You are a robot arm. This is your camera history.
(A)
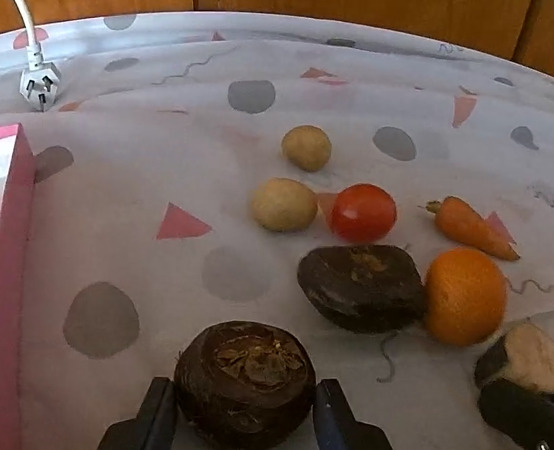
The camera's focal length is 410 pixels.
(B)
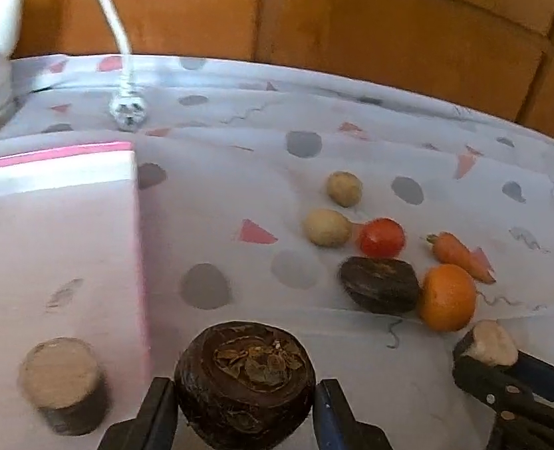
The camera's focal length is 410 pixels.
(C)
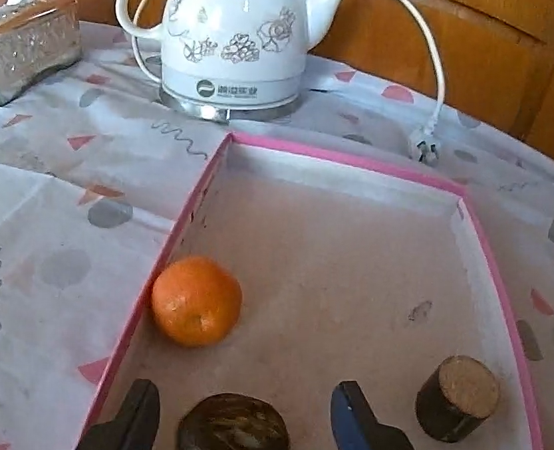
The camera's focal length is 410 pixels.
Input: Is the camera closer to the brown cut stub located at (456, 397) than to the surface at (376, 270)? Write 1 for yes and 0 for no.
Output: 1
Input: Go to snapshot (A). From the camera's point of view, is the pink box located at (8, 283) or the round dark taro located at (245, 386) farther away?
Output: pink box
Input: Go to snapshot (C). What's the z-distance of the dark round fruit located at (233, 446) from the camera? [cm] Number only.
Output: 13
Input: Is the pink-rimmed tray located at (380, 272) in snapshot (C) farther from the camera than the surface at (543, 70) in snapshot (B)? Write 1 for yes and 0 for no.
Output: 0
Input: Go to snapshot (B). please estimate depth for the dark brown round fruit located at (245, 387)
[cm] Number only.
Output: 11
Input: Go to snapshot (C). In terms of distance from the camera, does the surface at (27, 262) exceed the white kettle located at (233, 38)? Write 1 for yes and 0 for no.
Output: 0
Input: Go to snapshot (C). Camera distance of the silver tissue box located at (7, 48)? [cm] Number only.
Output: 36
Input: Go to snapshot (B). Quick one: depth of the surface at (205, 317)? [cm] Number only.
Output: 20
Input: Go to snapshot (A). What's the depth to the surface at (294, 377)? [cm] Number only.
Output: 11
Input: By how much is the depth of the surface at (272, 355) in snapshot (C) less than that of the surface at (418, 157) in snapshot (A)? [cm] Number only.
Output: 7
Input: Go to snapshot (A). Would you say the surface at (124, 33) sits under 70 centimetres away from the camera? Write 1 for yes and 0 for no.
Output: 1
